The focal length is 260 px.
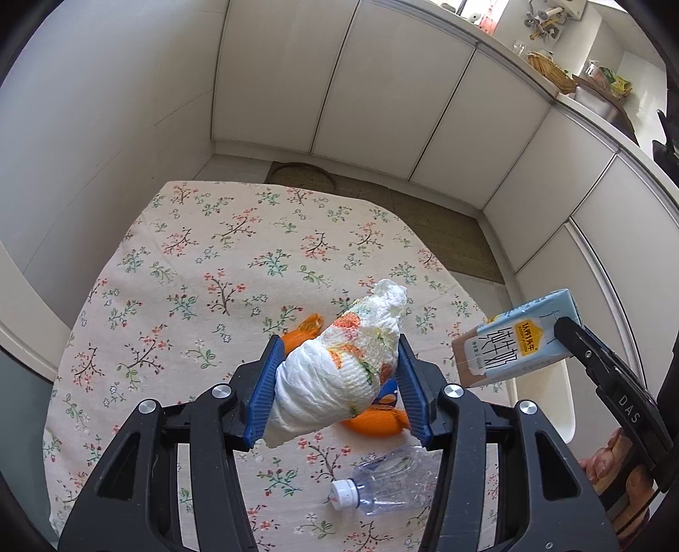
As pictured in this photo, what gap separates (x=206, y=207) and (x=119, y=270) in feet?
0.551

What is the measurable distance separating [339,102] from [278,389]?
894mm

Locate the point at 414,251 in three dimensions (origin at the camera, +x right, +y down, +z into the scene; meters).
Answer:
(0.131, -0.046, 0.440)

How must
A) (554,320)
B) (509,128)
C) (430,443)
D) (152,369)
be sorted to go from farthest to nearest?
(509,128)
(152,369)
(554,320)
(430,443)

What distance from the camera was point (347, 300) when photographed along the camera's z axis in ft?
1.079

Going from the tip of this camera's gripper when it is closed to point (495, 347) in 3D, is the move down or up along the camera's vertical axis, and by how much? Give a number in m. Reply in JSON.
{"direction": "down", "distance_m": 0.022}

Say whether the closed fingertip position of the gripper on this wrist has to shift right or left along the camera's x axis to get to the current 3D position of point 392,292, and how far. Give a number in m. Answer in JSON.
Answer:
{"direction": "right", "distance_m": 0.024}

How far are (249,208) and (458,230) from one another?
92.6cm

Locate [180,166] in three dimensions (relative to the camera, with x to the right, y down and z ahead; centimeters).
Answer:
(-49.9, -35.0, 65.9)

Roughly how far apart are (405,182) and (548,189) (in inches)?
23.29

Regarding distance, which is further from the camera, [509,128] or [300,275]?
[509,128]

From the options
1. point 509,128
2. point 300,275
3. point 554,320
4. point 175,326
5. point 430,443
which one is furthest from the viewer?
point 509,128

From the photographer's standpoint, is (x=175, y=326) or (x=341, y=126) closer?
(x=175, y=326)

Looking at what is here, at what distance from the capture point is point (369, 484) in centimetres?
17.7

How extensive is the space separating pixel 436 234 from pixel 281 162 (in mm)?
671

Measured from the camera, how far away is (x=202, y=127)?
70.8 centimetres

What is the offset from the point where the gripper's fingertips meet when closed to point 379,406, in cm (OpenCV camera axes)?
(4.3, 10.2, 12.3)

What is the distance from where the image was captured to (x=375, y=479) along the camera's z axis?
0.213 m

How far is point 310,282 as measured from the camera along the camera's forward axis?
32.9 cm

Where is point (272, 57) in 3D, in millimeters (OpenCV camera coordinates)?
(-212, -697, 590)

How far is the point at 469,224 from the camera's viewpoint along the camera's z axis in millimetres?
1093

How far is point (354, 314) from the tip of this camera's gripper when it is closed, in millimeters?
31

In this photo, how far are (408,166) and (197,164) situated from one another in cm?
79.3

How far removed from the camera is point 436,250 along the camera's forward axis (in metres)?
0.902

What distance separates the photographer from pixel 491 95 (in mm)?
643

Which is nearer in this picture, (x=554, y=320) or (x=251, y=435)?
(x=251, y=435)

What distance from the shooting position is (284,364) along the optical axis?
0.102 meters
